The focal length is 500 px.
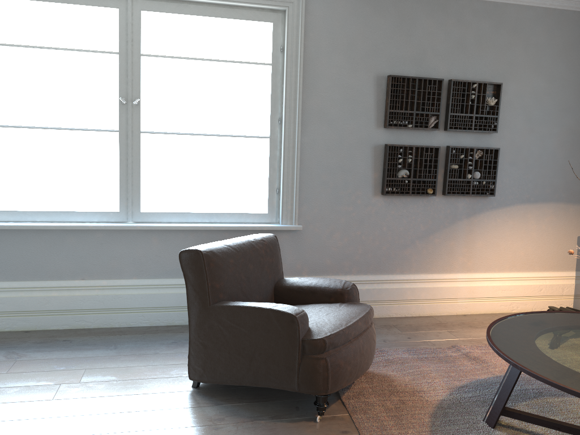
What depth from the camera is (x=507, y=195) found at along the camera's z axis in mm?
4389

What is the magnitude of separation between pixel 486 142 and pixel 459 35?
92 cm

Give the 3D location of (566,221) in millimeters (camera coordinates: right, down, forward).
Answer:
(2504, 68, 4546)

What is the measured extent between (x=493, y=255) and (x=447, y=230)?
1.66ft

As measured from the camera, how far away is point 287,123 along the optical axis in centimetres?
390

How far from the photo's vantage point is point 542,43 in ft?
14.1

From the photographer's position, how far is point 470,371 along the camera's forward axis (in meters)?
3.09

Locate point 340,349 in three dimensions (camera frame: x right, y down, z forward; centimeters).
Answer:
(25, 67, 249)

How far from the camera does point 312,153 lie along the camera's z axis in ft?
13.1

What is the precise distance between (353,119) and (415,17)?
3.16 ft

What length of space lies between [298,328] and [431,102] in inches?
97.4

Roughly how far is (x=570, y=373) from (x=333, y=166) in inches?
95.4

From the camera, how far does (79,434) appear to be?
2298 millimetres

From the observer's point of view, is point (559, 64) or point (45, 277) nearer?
point (45, 277)

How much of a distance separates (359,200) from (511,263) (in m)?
1.55

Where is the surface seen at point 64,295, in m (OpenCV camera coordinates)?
(-1.64, 0.59, 3.66)

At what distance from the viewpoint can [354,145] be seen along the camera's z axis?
4046 mm

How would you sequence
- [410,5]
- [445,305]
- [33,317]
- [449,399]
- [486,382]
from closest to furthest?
1. [449,399]
2. [486,382]
3. [33,317]
4. [410,5]
5. [445,305]

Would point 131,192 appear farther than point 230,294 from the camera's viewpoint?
Yes

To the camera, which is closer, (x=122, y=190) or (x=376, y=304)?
(x=122, y=190)

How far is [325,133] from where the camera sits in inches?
157

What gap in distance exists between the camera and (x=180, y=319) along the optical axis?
152 inches

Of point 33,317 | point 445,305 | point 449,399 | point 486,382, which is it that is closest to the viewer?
point 449,399
